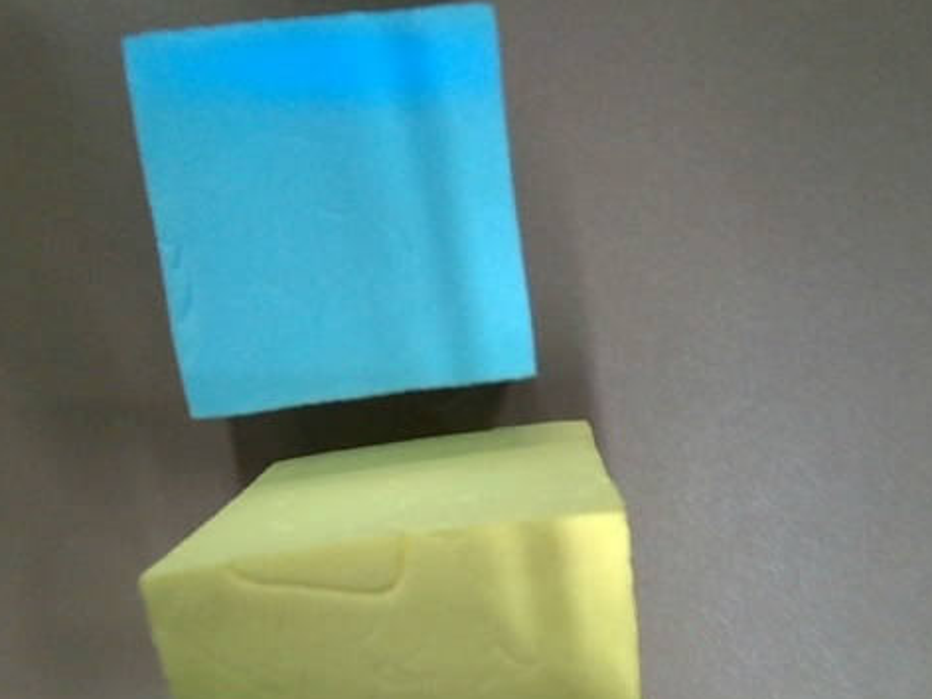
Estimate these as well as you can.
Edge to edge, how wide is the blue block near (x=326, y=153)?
2.2 in or so.
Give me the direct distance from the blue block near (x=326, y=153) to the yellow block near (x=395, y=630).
roughly 2.8 in
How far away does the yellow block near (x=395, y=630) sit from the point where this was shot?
I'd estimate 3.9 in.
